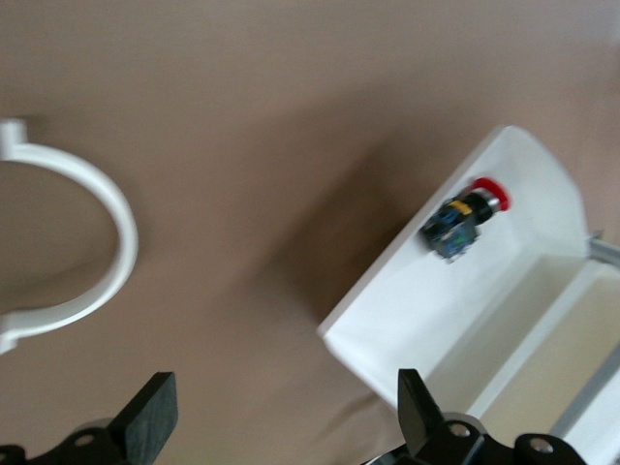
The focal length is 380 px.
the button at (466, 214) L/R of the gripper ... Right.
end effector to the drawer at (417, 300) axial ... 21 centimeters.
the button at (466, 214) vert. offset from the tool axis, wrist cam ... Up by 7 centimeters.
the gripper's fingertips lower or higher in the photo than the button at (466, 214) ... Lower.
